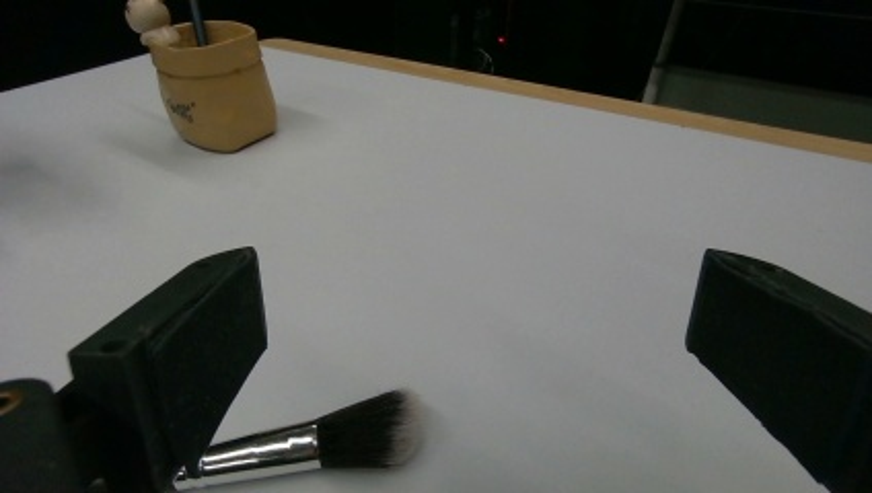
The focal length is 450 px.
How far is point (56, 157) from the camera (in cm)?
33.6
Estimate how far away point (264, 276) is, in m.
0.227
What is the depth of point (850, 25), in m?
1.191
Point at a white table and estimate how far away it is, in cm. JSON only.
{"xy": [535, 206], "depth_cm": 27.4}
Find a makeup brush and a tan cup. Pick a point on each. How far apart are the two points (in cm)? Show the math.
Makeup brush: pixel (311, 444), depth: about 14.7 cm
Tan cup: pixel (214, 87), depth: about 30.8 cm
Difference across the image: about 20.8 cm
Depth difference = 30.8 - 14.7 = 16.1 cm
Straight-line distance = sqrt(difference across the image^2 + depth difference^2) = sqrt(20.8^2 + 16.1^2) = 26.3 cm
